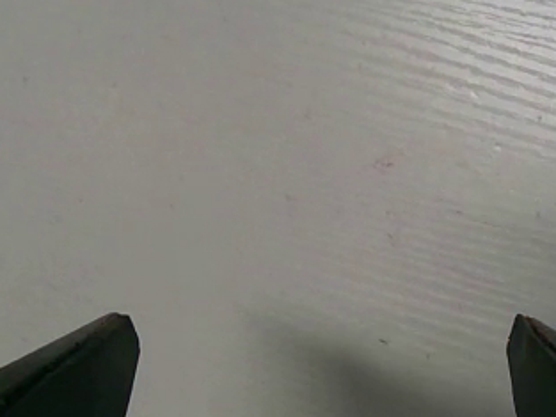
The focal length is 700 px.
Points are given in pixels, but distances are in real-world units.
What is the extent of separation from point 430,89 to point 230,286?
0.293 ft

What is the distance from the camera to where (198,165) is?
23.1cm

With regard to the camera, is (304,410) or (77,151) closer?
(304,410)

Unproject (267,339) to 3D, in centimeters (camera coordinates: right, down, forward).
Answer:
(-0.3, 4.2, 22.2)

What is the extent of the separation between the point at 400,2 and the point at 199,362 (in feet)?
0.430

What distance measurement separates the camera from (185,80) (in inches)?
9.14

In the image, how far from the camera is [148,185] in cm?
24.1

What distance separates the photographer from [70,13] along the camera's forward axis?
254 millimetres

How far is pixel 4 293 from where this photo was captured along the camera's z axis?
0.276 metres

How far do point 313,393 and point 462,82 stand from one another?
0.341 feet

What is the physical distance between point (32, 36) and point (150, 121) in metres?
0.060

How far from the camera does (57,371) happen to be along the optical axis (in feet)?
0.370

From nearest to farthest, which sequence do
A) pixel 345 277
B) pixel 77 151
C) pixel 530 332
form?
pixel 530 332 → pixel 345 277 → pixel 77 151

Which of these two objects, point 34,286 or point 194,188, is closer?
point 194,188

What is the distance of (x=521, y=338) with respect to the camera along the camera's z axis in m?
0.137

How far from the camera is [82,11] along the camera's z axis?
0.823 ft

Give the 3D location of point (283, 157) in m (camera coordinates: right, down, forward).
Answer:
(0.002, -0.016, 0.216)

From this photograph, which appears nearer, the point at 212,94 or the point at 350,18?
the point at 350,18

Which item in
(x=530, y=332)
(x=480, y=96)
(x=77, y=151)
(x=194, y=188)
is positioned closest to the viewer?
(x=530, y=332)

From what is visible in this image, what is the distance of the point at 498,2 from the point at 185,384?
0.156 m

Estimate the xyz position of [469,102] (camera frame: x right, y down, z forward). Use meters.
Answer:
(0.053, -0.029, 0.189)

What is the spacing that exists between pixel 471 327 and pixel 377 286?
0.099 ft

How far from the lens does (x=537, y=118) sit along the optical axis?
7.09 inches
